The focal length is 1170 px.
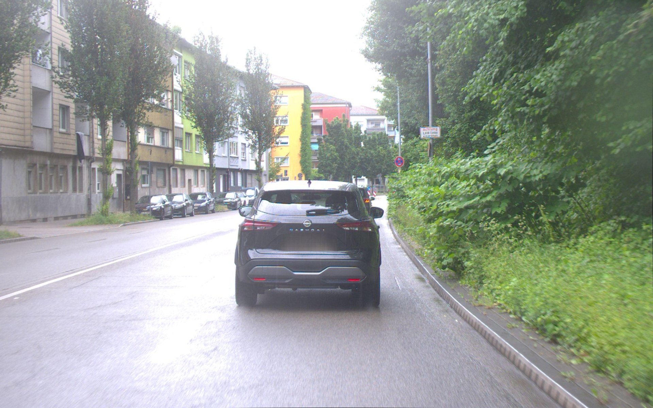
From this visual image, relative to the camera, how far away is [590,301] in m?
9.72

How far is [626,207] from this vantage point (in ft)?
58.4

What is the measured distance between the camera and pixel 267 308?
47.0 feet

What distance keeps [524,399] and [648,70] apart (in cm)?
618

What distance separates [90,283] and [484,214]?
20.4 ft

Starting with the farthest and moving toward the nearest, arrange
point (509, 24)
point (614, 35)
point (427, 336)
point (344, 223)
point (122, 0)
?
point (122, 0) → point (509, 24) → point (614, 35) → point (344, 223) → point (427, 336)

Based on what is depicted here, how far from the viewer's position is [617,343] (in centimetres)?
849

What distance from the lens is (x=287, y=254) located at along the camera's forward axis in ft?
44.2

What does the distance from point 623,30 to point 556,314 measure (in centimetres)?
508

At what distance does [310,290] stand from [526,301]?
2.75 m

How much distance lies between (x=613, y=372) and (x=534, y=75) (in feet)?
27.5

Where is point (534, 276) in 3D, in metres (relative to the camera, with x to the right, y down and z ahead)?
(2.23, 0.81, 12.37)

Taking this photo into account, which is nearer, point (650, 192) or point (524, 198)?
point (524, 198)

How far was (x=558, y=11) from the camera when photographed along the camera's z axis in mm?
16022

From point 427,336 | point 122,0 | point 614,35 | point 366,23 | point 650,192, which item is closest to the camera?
point 427,336

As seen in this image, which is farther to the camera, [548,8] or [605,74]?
[548,8]

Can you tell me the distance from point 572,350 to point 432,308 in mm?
4657

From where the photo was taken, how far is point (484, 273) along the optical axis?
15.4 metres

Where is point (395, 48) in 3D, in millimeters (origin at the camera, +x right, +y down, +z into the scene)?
(2837, -5968, 46353)

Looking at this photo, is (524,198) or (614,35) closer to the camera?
(614,35)

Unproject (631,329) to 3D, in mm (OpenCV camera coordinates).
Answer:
(2274, 954, 8636)

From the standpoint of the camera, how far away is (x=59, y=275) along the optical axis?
2010 cm

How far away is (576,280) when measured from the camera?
10.7 meters
